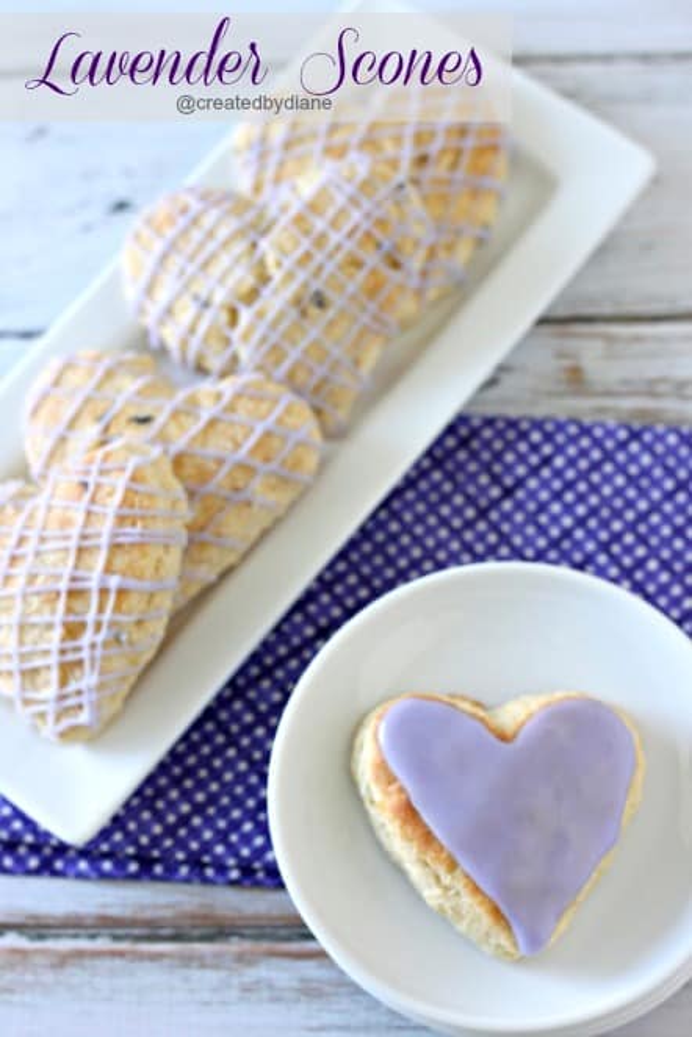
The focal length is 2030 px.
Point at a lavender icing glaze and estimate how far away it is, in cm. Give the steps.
Position in the image: (515, 798)
Edges: (387, 710), (600, 857)
Size in pixels = √((600 − 387)² + (857 − 710)²) = 259 px
True size ≈ 6.3 cm
Distance from the camera = focal length × true size / size in pixels = 2030 × 6.3 / 259 = 49.4 cm
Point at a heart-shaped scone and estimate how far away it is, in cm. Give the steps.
Position in the image: (284, 280)
Edges: (127, 290), (418, 271)
Size in pixels = √((418 − 127)² + (290 − 271)²) = 292 px
True size ≈ 8.1 cm
Distance from the camera = focal length × true size / size in pixels = 2030 × 8.1 / 292 = 56.3 cm
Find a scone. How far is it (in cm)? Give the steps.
Position in the image: (198, 437)
Edges: (35, 383), (301, 493)
Size in pixels = √((301 − 35)² + (493 − 383)²) = 288 px
True size ≈ 7.7 cm
Distance from the camera = focal length × true size / size in pixels = 2030 × 7.7 / 288 = 54.3 cm
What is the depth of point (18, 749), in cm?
53.1
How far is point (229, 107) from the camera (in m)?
0.603
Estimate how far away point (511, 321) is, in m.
0.567
